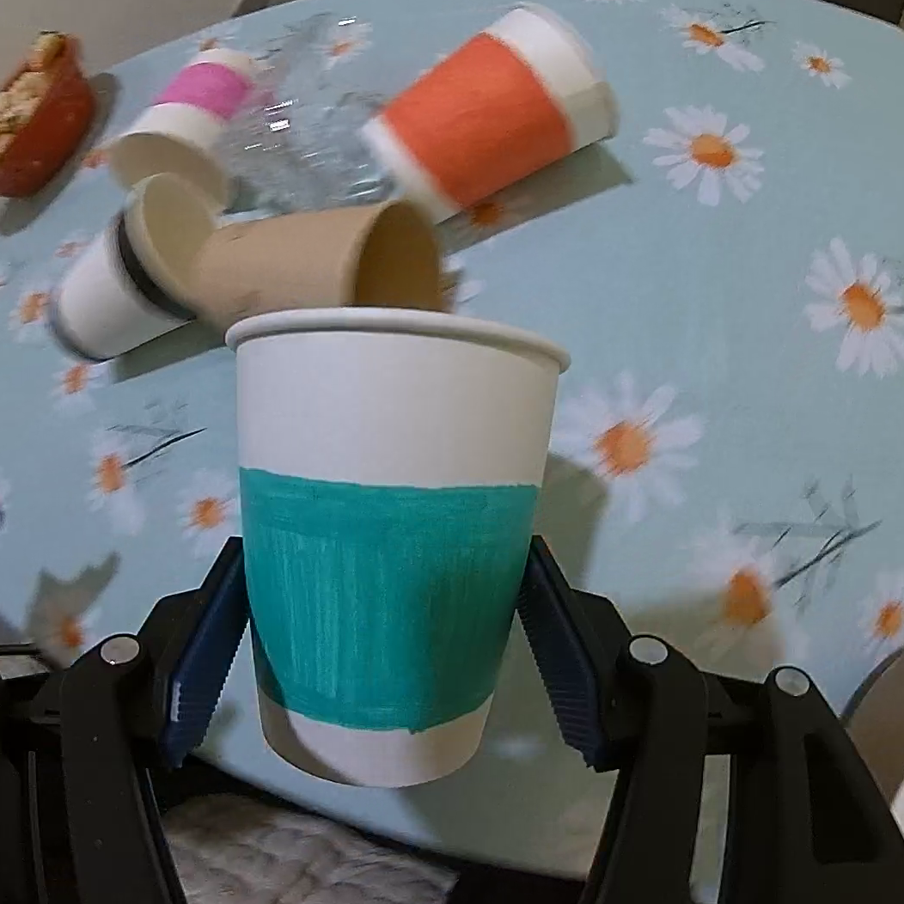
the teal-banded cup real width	5.4 cm
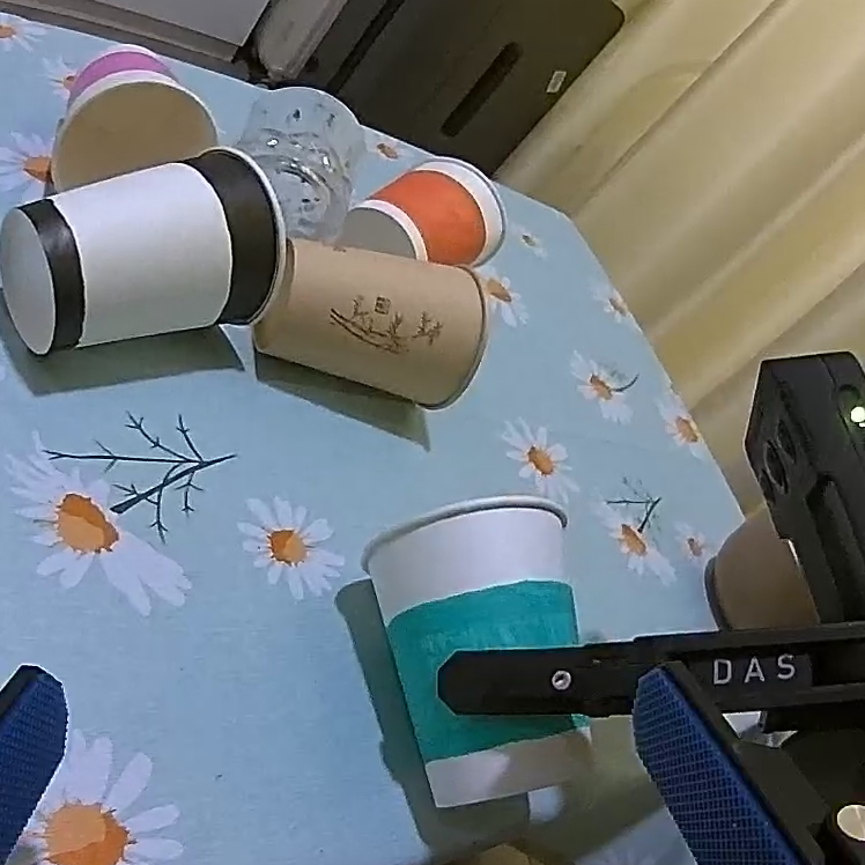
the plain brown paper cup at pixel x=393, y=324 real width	5.7 cm
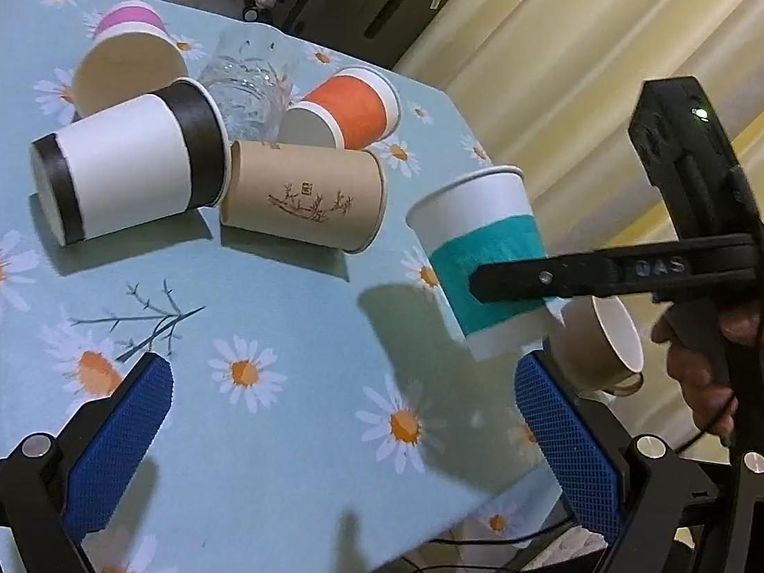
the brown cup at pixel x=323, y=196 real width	5.6 cm
